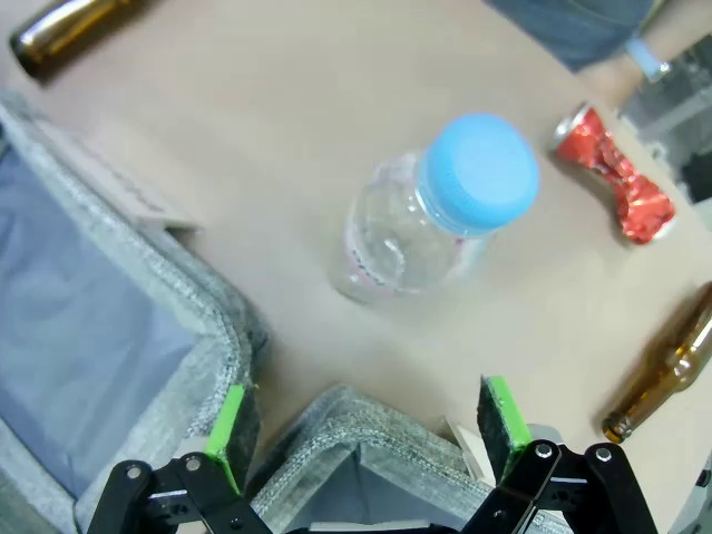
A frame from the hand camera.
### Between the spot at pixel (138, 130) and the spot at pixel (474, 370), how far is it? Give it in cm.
They're about 29.6 cm apart.

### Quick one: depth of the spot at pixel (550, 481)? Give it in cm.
Around 8.2 cm.

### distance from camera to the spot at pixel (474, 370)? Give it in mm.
Its depth is about 264 mm.

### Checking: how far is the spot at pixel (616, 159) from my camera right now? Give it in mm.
Approximately 260 mm.

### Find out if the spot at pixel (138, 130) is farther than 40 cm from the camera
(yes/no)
no

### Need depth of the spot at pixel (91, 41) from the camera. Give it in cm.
I'd say 26.4 cm.

